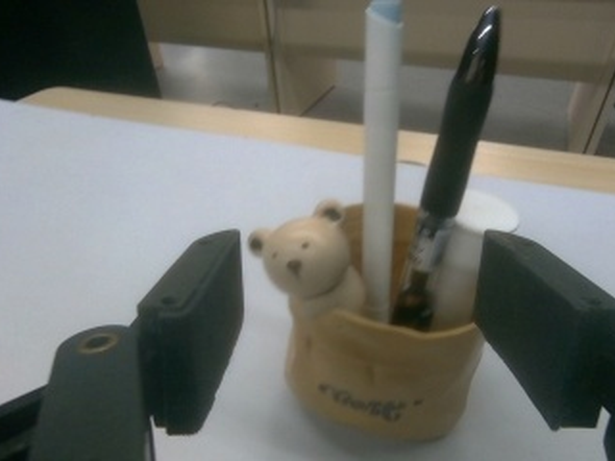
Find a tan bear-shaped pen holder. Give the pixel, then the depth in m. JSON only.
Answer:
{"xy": [377, 362], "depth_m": 0.139}

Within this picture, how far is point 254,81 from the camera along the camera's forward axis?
7.639 feet

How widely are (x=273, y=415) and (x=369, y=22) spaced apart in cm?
16.7

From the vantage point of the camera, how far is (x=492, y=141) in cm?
168.4

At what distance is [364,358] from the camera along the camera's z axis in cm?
14.1

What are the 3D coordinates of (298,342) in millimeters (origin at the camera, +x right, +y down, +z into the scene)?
(-3, 43, 160)

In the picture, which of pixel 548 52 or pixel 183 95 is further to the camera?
pixel 183 95

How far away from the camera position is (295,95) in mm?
1846

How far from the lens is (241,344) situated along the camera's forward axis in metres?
0.224

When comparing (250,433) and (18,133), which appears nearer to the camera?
(250,433)

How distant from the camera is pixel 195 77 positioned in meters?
2.427

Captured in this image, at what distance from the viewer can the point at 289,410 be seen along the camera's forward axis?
0.193m

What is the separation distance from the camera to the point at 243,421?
0.191 metres

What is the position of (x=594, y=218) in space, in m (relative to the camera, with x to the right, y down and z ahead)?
(0.198, -0.009, 0.278)

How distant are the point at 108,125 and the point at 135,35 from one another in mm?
973

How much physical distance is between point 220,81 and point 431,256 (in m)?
2.444

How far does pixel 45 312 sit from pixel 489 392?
0.250 m

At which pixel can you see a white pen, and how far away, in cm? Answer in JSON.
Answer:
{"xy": [381, 164], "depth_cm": 15.6}

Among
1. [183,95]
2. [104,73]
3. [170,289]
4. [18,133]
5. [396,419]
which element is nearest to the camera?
[170,289]

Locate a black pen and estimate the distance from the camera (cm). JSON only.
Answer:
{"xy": [456, 152], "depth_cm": 11.4}
